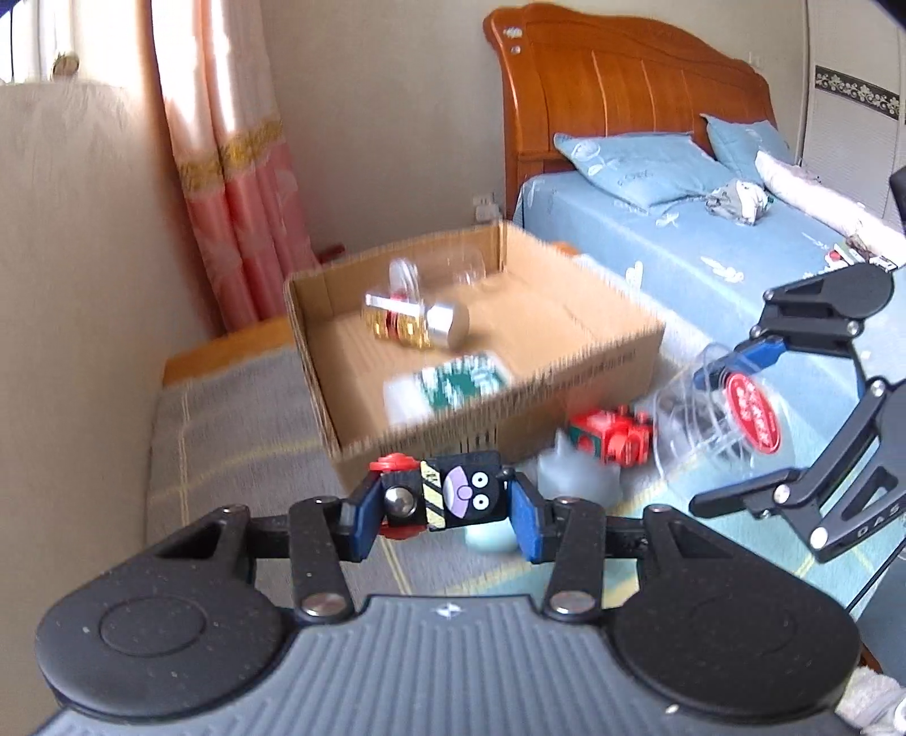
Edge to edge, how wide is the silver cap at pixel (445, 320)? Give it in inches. About 1.5 inches
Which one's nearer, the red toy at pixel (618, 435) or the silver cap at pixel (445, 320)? The red toy
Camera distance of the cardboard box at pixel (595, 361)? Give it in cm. About 26.6 centimeters
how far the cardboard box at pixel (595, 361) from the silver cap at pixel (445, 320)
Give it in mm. About 131 millimeters
